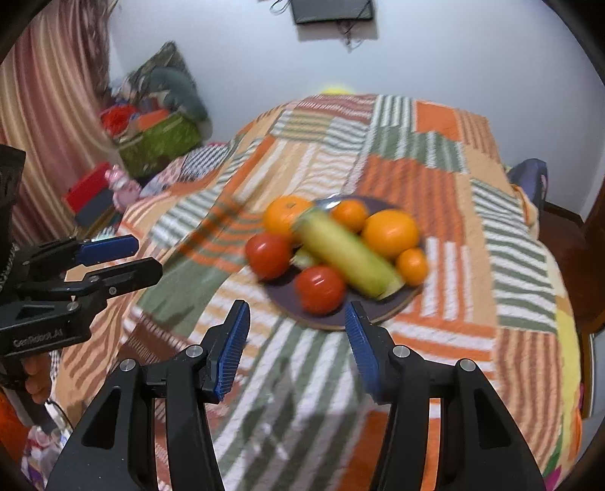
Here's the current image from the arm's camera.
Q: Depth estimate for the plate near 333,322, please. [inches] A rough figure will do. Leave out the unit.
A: 8
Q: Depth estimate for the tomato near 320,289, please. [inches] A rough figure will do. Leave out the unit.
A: 8
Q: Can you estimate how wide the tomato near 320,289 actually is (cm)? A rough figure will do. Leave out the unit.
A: 4
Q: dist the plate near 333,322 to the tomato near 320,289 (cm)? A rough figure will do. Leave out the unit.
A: 3
